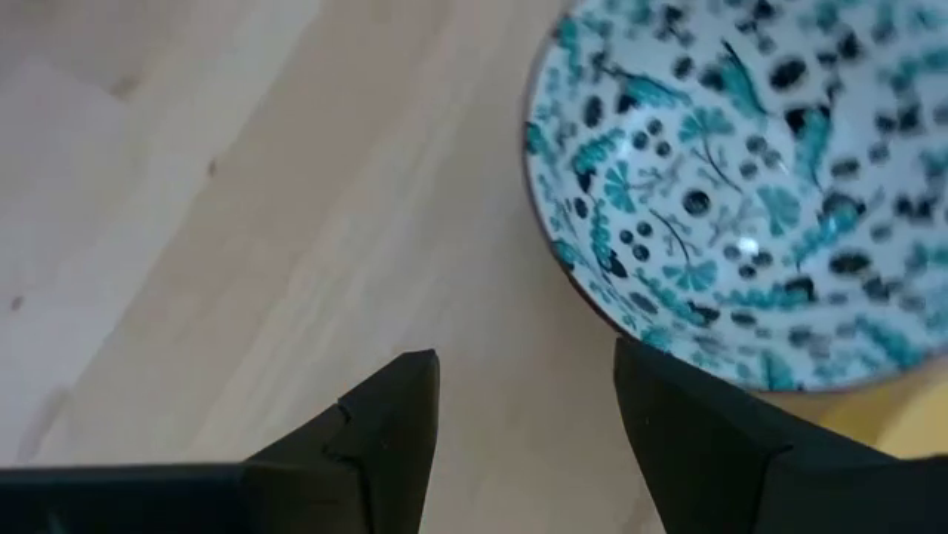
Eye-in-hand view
To move the yellow bowl at pixel column 911, row 420 off the picture by the shortest route, should it be slid right or left? Answer: right
For a grab at the centre of this view, which way would the grab be too far relative to the yellow bowl at pixel column 911, row 420, left or right? Answer: left
If the patterned bowl at pixel column 756, row 193 were shoved to the right across the picture, would it head toward the edge or the middle? Answer: the edge
